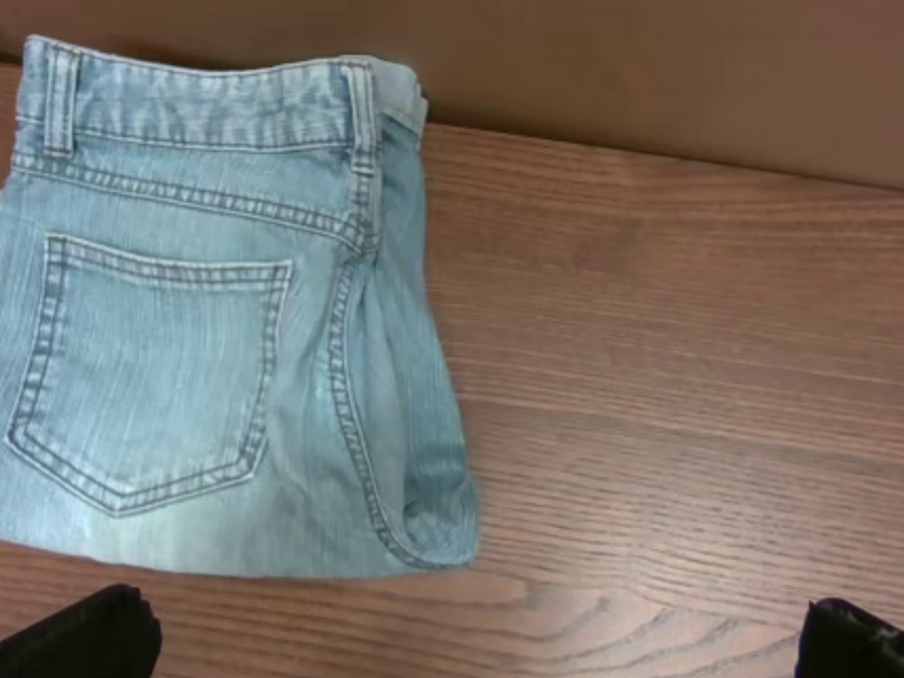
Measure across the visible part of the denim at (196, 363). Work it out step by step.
True size ≈ 24.5 cm
Edge pixels: (184, 572), (214, 72)
Size in the image = √((214 − 184)² + (572 − 72)²) = 501 px
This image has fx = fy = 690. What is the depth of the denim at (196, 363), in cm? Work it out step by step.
Depth = focal length × true size ÷ size in the image = 690 × 24.5 ÷ 501 = 33.7 cm
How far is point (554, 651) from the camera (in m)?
0.328
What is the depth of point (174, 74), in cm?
33.8
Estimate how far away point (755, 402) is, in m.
0.365
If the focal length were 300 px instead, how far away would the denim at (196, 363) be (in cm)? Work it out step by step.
Depth = focal length × true size ÷ size in the image = 300 × 24.5 ÷ 501 = 14.7 cm
